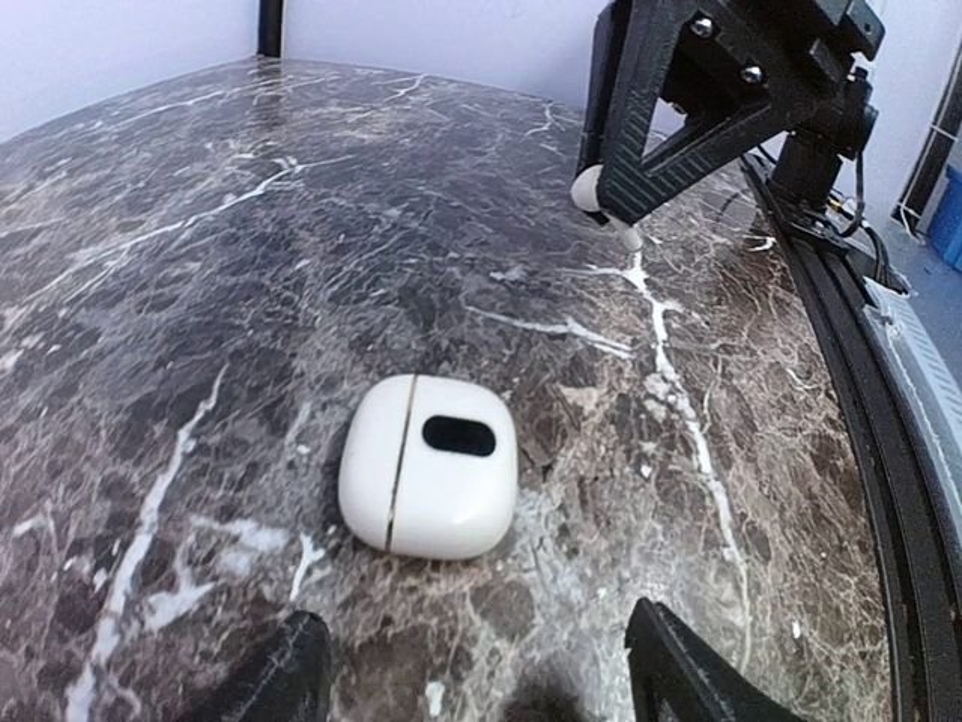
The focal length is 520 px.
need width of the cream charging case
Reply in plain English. From the image, the width of the cream charging case is estimated at 4.3 cm.
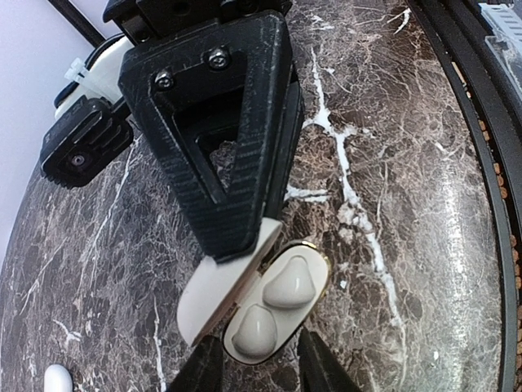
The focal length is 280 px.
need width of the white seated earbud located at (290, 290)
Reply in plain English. From the image, the width of the white seated earbud located at (290, 290) is estimated at 1.7 cm.
